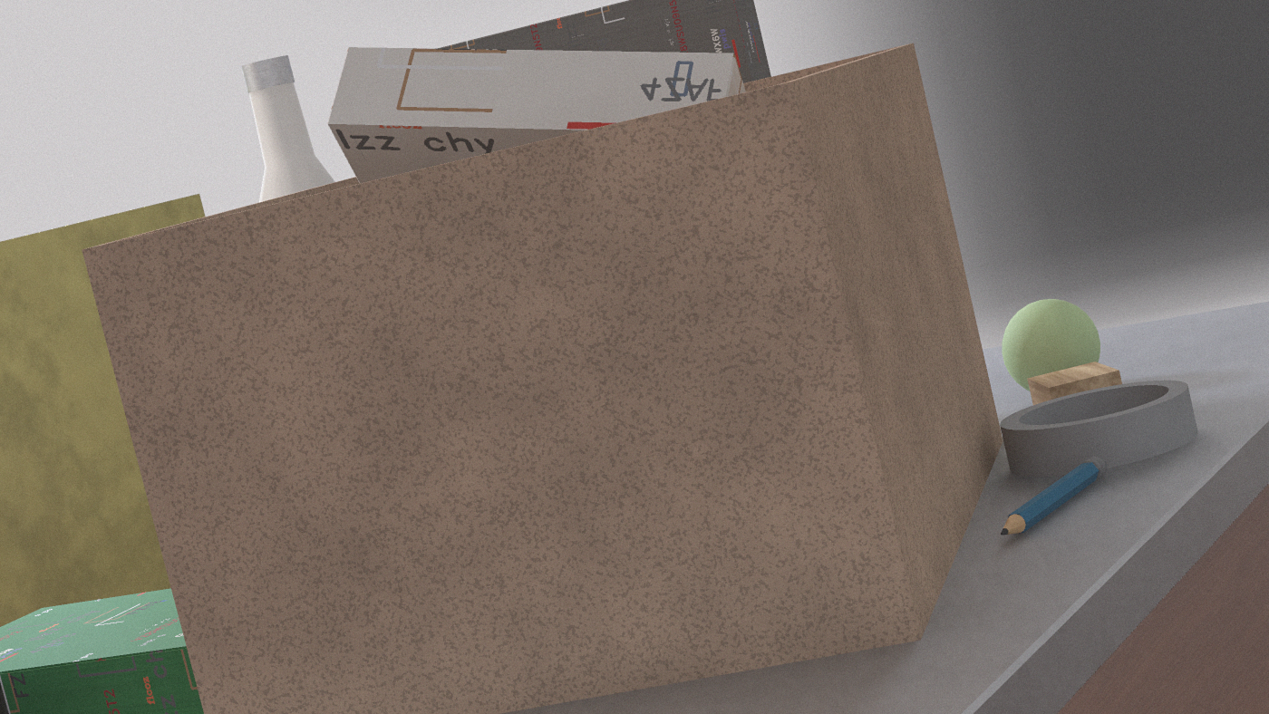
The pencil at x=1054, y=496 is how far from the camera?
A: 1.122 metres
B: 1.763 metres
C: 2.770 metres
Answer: A
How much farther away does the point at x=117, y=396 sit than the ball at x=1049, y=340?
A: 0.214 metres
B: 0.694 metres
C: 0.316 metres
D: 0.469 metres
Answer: D
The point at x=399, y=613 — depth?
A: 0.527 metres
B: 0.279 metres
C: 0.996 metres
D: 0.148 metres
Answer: C
